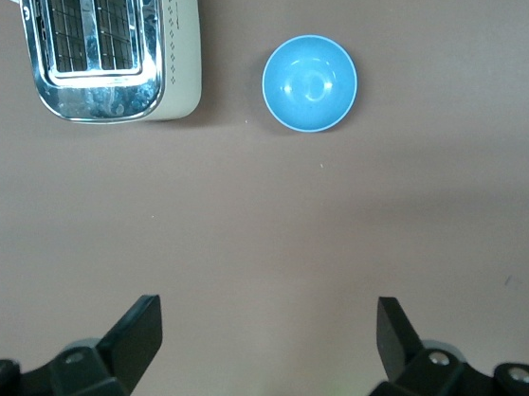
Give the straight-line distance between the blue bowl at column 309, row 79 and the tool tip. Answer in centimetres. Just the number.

45.0

